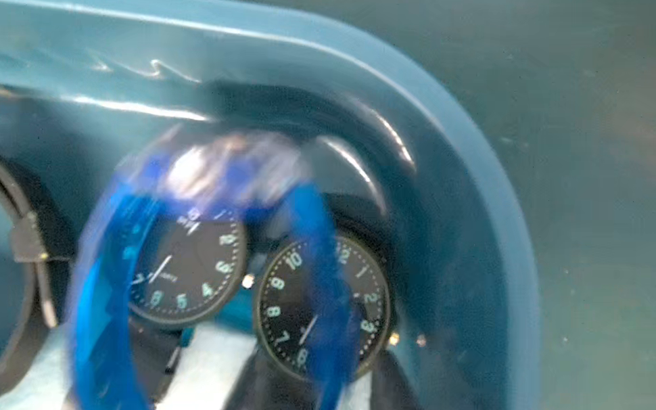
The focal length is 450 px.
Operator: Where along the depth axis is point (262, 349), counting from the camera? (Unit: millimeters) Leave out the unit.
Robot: 124
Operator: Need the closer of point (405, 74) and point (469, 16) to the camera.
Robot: point (405, 74)
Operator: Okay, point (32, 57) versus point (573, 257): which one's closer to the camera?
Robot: point (32, 57)
